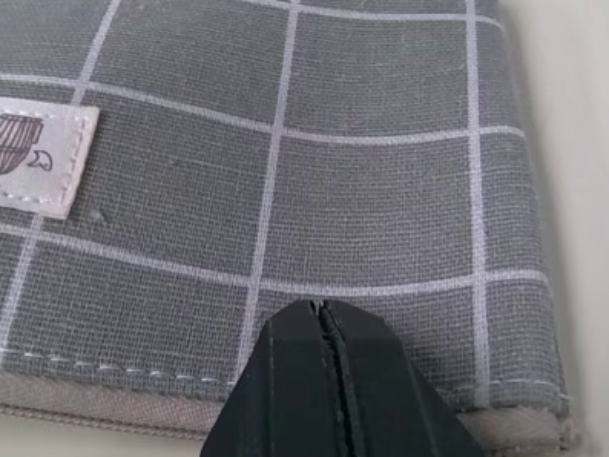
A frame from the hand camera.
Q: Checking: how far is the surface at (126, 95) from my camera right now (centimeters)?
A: 11.9 centimeters
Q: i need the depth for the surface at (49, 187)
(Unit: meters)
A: 0.104 meters
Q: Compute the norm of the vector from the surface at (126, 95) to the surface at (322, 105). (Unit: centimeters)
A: 3.9 centimeters
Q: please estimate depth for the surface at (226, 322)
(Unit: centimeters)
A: 9.6 centimeters
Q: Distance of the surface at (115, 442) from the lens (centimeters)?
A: 9.8 centimeters
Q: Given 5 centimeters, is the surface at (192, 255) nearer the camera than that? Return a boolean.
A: False
